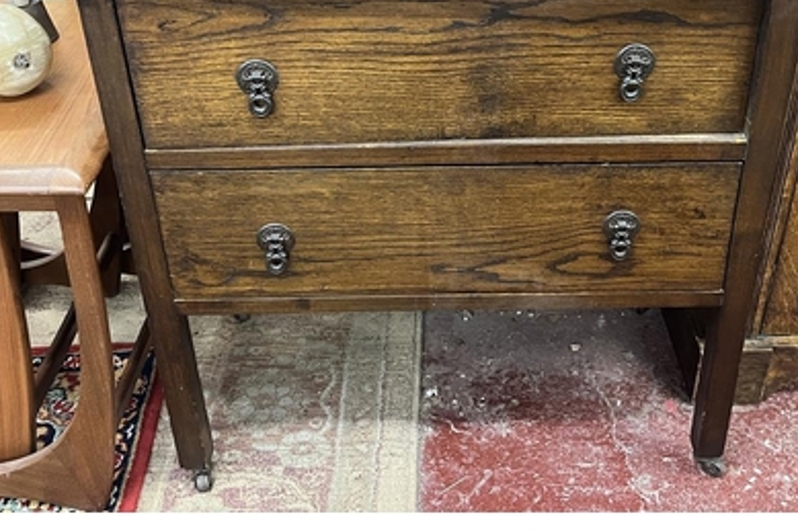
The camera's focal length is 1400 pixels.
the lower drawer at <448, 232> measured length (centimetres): 64.8
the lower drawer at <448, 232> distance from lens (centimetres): 161.4
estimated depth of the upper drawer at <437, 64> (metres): 1.495
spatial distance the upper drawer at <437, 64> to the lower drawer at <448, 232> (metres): 0.223
